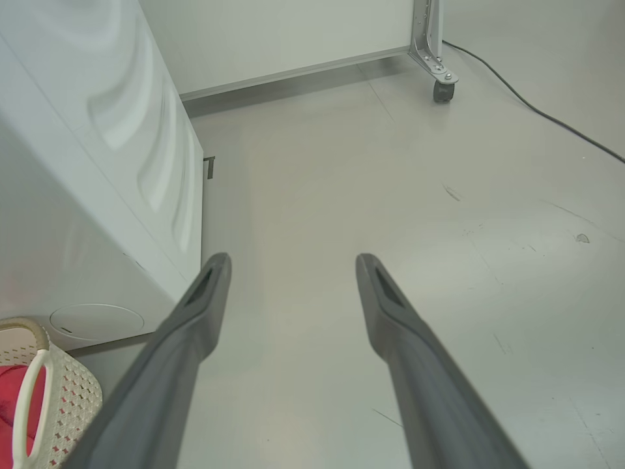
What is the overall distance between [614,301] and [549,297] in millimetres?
71

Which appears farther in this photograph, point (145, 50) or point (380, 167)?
point (380, 167)

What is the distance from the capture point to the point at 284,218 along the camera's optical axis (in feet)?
1.812

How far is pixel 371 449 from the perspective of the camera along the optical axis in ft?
1.084

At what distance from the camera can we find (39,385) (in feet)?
0.924

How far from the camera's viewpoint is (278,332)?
0.420 metres

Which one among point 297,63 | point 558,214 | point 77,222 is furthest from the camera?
point 297,63

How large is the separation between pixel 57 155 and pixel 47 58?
76 mm

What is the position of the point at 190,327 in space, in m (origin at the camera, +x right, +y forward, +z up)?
(-0.030, 0.076, -0.023)

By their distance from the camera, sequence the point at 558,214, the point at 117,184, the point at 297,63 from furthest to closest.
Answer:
the point at 297,63 → the point at 558,214 → the point at 117,184

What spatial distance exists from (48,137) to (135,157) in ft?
0.424

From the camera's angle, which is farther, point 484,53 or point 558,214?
point 484,53

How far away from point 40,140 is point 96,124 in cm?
8.2

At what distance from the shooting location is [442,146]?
0.630 meters

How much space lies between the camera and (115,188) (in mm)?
274

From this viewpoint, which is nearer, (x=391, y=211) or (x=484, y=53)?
(x=391, y=211)

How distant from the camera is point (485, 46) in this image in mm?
856

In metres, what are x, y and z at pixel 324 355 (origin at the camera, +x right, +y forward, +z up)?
(0.013, 0.396, -0.148)

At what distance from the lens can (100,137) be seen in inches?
10.40

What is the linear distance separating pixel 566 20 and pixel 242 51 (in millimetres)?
888

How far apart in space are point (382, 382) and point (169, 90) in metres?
0.525

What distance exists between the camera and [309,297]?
44.9 cm

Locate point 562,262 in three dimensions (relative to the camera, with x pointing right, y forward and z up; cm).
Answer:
(32.6, 44.8, -3.7)
